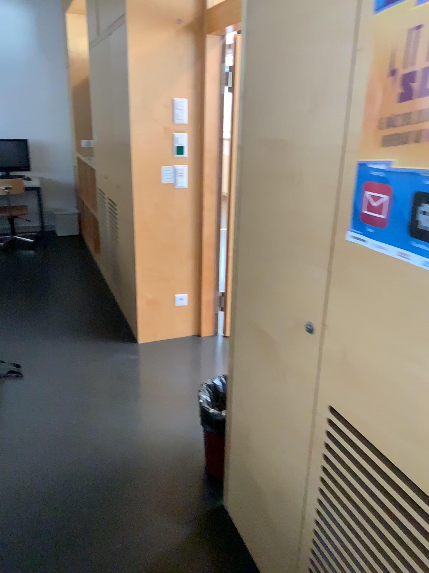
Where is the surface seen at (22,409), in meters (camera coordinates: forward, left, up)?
(2.61, 1.05, -0.71)

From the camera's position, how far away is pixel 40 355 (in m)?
3.18

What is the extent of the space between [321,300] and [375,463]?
1.27ft

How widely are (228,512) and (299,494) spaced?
70 centimetres

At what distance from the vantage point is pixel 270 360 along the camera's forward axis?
1478mm

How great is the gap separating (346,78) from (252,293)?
728mm

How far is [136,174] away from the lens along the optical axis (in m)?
3.05

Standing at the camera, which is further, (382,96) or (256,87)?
(256,87)

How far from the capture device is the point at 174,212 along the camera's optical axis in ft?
10.6

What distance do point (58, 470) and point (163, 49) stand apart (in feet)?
7.85

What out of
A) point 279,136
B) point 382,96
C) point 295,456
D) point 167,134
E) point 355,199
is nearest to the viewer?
point 382,96

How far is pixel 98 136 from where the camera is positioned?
4199 mm

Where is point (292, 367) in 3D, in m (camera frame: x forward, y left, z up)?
(1.34, -0.22, -0.24)

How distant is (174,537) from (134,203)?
78.5 inches

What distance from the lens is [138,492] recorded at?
2062 mm

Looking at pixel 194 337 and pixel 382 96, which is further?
pixel 194 337

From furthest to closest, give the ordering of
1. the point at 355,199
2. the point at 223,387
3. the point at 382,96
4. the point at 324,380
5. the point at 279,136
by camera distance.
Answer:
the point at 223,387
the point at 279,136
the point at 324,380
the point at 355,199
the point at 382,96

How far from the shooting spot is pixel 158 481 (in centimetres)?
213

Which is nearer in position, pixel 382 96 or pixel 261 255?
pixel 382 96

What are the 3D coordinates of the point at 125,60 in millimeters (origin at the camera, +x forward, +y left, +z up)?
(2848, 530, 1313)

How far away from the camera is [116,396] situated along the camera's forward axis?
2762mm

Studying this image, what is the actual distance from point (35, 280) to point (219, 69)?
269 centimetres

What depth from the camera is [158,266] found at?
10.8 feet
